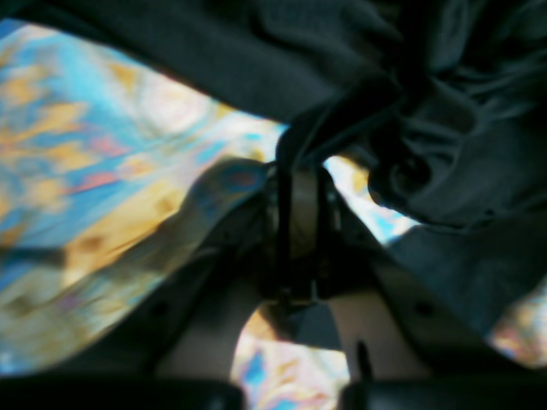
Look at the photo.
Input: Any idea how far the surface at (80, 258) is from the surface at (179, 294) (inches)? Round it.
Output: 4 inches
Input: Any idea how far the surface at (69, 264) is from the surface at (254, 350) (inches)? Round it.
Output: 4 inches
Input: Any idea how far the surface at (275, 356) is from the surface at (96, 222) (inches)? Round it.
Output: 5 inches
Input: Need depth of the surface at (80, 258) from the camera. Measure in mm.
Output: 147 millimetres
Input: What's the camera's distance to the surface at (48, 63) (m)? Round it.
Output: 0.14 metres
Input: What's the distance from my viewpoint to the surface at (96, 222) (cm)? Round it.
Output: 15 centimetres
